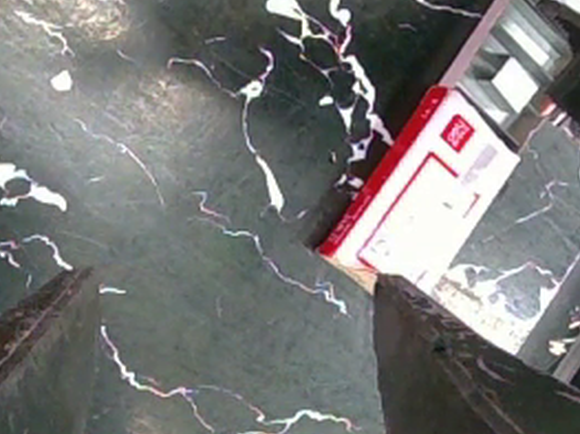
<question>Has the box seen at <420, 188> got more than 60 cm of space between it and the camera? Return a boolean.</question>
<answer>False</answer>
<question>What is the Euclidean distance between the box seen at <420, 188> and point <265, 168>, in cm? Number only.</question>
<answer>5.2</answer>
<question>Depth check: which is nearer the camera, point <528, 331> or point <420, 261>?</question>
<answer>point <420, 261></answer>
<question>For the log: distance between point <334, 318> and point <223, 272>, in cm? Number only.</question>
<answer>4.5</answer>
